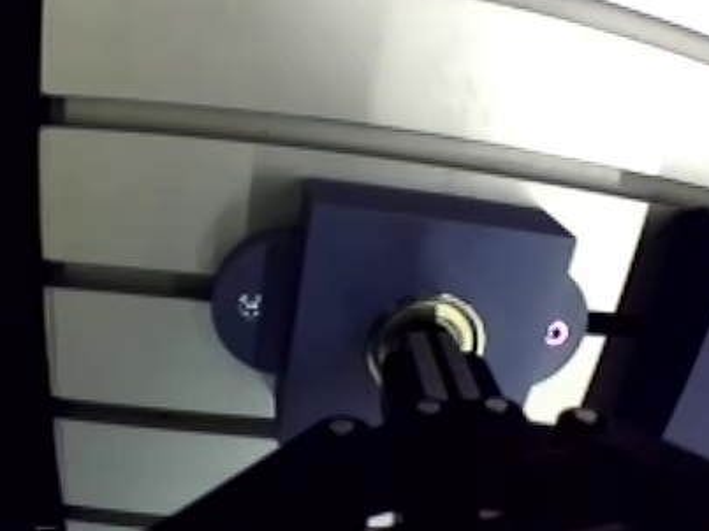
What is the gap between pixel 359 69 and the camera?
17.9cm

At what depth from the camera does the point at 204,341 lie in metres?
0.206

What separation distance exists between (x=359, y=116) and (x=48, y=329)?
0.115m

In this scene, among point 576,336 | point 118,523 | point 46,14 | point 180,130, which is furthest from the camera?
point 118,523

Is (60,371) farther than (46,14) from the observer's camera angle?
Yes

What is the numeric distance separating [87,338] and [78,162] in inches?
2.23

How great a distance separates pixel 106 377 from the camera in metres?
0.205

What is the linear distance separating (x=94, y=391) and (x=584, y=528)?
0.166m

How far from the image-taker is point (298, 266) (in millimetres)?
177

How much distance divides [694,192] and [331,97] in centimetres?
13.2

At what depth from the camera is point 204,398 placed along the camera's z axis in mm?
213

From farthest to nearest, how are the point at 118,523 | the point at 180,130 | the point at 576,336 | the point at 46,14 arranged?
the point at 118,523
the point at 576,336
the point at 180,130
the point at 46,14

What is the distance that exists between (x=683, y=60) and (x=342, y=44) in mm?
109

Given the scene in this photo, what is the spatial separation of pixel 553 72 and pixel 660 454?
0.115 meters

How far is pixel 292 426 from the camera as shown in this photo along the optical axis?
192mm

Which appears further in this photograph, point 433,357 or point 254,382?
point 254,382

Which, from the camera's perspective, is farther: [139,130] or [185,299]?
[185,299]

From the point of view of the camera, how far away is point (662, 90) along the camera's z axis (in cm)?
19.3

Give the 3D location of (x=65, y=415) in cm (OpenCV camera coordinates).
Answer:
(-9.8, 5.1, 21.2)

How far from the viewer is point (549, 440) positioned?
4.87 inches

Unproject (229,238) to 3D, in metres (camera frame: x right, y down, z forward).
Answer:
(-0.036, -0.008, 0.193)

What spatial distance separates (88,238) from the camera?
186 millimetres

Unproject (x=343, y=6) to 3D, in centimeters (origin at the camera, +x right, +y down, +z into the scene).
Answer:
(-0.2, -6.9, 17.1)
